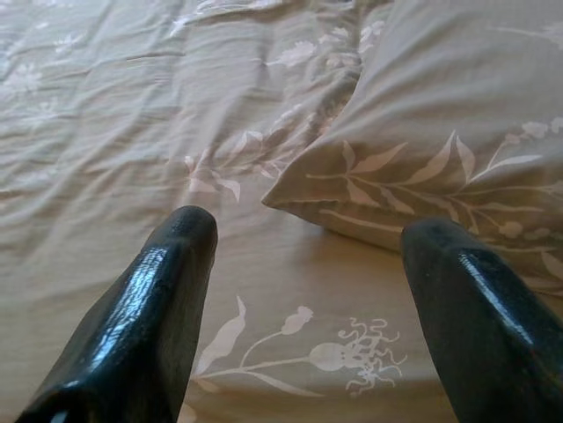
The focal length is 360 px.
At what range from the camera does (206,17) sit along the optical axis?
1.946 feet

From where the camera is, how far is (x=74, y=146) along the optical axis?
452mm

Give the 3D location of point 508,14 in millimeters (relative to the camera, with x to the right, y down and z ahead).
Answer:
(225, -201, 346)

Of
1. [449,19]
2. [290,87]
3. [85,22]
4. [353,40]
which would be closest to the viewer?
[449,19]

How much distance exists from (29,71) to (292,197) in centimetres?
51.9

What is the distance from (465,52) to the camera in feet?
1.047

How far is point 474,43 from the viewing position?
0.325 metres

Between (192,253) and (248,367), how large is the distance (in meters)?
0.252

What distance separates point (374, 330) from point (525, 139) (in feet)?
0.631

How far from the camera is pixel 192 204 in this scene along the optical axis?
1.272ft

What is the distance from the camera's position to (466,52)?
0.319m

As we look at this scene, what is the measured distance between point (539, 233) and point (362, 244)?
0.142 meters

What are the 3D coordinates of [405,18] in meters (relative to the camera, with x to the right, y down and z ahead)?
(0.137, -0.223, 0.390)

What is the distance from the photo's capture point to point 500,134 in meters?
0.264

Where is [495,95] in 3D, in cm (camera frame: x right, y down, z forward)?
(17.3, -9.8, 28.3)

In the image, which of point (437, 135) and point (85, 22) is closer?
point (437, 135)

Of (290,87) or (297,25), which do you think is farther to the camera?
(297,25)

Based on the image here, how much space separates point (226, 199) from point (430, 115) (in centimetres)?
22.0

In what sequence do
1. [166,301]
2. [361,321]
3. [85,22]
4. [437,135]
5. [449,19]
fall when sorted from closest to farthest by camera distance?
[166,301], [437,135], [361,321], [449,19], [85,22]

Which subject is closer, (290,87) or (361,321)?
(361,321)

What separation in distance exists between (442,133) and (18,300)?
426mm

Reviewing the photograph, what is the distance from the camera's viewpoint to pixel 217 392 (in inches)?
11.57

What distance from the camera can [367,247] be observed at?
1.112 feet
